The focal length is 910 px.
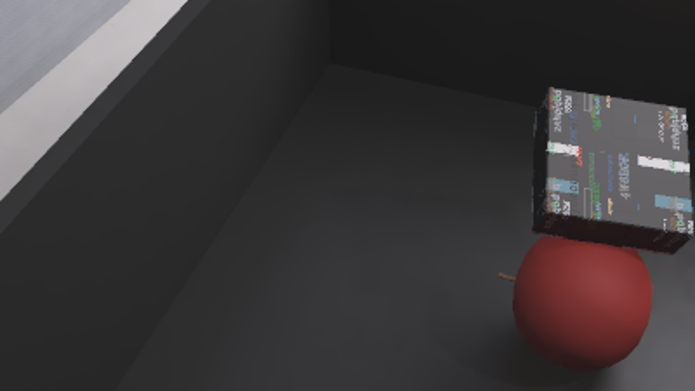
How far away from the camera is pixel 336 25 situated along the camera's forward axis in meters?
0.725

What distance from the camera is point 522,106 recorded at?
0.709 m

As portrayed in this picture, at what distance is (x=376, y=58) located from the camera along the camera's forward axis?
73.3 cm

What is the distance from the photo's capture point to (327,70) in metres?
0.747

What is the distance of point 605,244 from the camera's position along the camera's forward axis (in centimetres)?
49.8

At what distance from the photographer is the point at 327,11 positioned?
71.5 centimetres

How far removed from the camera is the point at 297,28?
66.3 cm

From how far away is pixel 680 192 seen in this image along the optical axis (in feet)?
1.591

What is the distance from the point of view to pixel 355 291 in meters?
0.580
